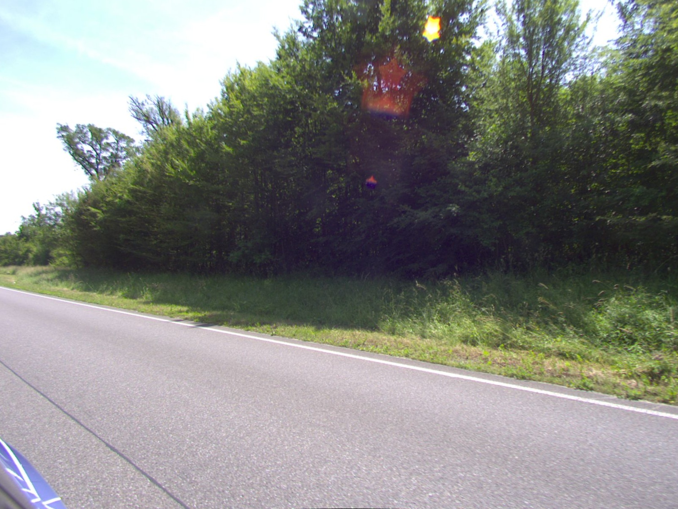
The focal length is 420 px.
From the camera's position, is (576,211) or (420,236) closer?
(576,211)

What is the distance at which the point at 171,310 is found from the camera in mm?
13915

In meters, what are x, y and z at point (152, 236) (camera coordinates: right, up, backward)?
(-13.48, 1.28, -31.09)

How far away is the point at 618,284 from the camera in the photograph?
31.5 ft

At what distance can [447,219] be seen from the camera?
39.9 ft

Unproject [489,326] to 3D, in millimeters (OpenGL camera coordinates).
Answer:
(3119, -1446, -8666)

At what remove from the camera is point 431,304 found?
10.1 metres

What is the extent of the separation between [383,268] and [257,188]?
25.4 feet

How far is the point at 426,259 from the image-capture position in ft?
43.9

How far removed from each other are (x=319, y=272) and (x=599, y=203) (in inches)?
423

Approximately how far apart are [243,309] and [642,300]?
10.6 metres

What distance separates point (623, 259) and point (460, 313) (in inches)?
216

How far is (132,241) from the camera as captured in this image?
3422cm

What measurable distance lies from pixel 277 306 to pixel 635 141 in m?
10.5

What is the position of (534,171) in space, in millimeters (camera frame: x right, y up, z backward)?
(5899, 2419, -12540)

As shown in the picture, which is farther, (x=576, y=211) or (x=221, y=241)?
(x=221, y=241)

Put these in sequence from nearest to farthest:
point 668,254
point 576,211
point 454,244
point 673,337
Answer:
point 673,337 → point 668,254 → point 576,211 → point 454,244

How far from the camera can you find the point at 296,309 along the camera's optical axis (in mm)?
12273

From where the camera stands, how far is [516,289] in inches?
405

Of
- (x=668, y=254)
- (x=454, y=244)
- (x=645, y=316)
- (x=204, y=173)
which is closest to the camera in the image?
(x=645, y=316)

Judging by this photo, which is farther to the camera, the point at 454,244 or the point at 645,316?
the point at 454,244

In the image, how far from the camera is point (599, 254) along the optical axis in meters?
11.0

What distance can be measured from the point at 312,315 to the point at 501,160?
23.3ft
